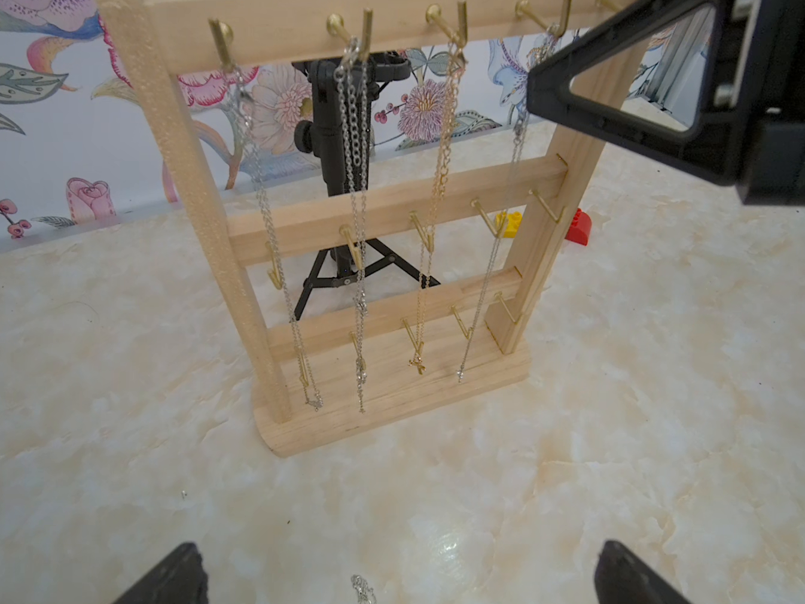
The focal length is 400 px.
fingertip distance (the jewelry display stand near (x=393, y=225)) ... 0.174 m
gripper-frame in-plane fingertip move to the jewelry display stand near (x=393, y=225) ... left: 0.005 m, up: 0.038 m
